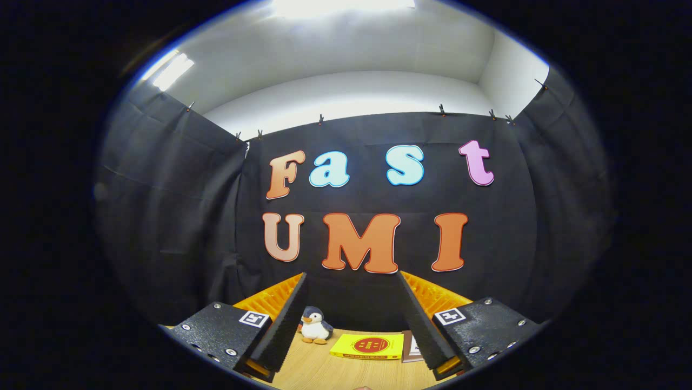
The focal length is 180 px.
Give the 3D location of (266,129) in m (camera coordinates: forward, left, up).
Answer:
(1.400, 0.798, 0.778)

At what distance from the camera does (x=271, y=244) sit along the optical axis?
941 mm

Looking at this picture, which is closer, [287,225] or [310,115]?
[287,225]

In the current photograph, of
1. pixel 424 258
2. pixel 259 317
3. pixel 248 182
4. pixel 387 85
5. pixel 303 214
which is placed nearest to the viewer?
pixel 259 317

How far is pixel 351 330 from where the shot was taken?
0.676 m

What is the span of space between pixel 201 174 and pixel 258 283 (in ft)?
3.110

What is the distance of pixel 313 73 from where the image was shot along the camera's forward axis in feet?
4.929

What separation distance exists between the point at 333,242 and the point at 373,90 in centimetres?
151.7

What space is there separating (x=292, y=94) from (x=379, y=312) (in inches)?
87.35

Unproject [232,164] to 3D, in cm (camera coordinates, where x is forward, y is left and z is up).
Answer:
(111.5, 91.5, 32.8)

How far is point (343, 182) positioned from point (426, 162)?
1.382 feet

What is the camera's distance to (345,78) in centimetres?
145.2

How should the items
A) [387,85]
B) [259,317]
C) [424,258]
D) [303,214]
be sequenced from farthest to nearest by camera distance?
[387,85] → [303,214] → [424,258] → [259,317]

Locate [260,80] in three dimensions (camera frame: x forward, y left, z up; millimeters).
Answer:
(1480, 1136, 1749)

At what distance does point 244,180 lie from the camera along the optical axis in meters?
1.140

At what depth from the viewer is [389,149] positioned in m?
0.834

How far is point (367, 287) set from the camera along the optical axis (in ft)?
2.353

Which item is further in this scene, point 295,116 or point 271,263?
point 295,116

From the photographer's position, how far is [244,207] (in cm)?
107.4

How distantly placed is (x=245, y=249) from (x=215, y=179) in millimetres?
604

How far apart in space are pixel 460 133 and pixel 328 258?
39.31 inches

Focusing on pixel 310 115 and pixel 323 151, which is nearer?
pixel 323 151

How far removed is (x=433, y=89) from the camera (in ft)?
4.055
